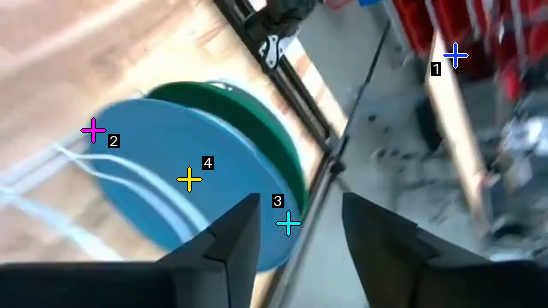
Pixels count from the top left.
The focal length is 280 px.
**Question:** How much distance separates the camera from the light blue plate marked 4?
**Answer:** 0.28 metres

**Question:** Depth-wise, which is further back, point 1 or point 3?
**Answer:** Point 1

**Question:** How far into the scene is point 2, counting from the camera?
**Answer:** 0.29 metres

